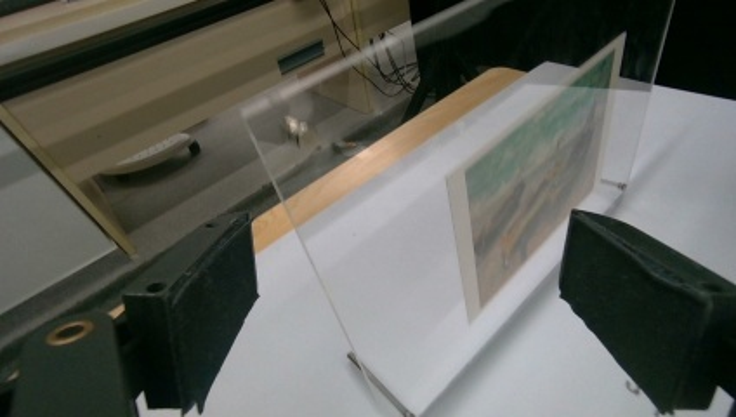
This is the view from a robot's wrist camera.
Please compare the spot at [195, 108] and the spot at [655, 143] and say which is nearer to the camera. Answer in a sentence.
For the spot at [195, 108] versus the spot at [655, 143], closer to the camera is the spot at [655, 143].
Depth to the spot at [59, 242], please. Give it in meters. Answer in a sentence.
The spot at [59, 242] lies at roughly 1.162 m from the camera.
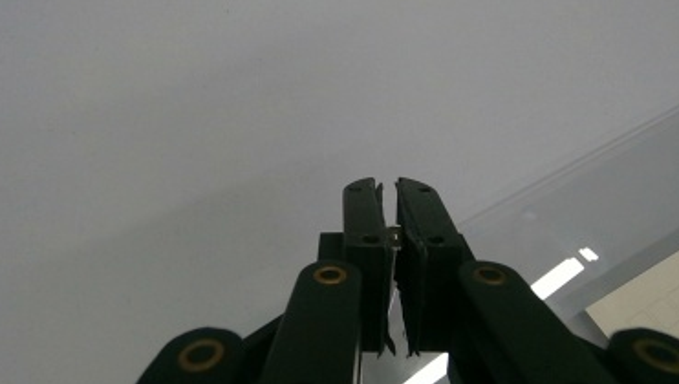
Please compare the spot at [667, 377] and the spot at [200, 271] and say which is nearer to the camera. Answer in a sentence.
For the spot at [667, 377] versus the spot at [200, 271], closer to the camera is the spot at [667, 377].
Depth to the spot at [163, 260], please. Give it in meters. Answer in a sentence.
The spot at [163, 260] lies at roughly 0.167 m from the camera.
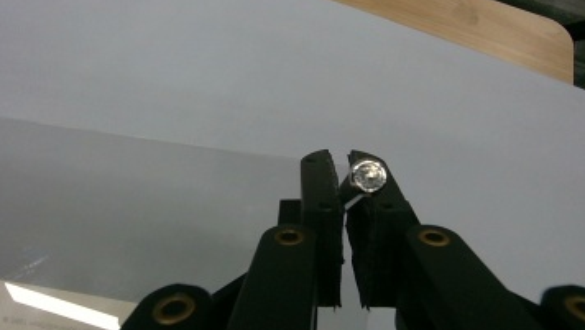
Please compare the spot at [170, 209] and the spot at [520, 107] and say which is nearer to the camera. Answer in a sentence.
For the spot at [170, 209] versus the spot at [520, 107], closer to the camera is the spot at [170, 209].
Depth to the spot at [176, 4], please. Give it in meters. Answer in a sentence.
The spot at [176, 4] lies at roughly 0.265 m from the camera.
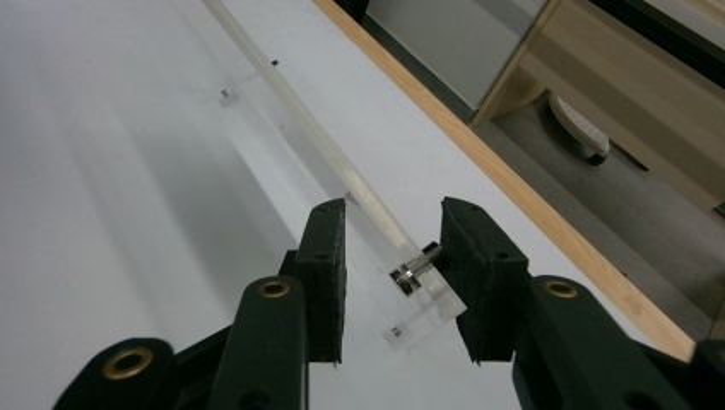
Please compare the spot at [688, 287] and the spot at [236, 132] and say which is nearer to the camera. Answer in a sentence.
For the spot at [688, 287] versus the spot at [236, 132], closer to the camera is the spot at [236, 132].
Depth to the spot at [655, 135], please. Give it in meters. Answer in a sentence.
The spot at [655, 135] lies at roughly 1.163 m from the camera.
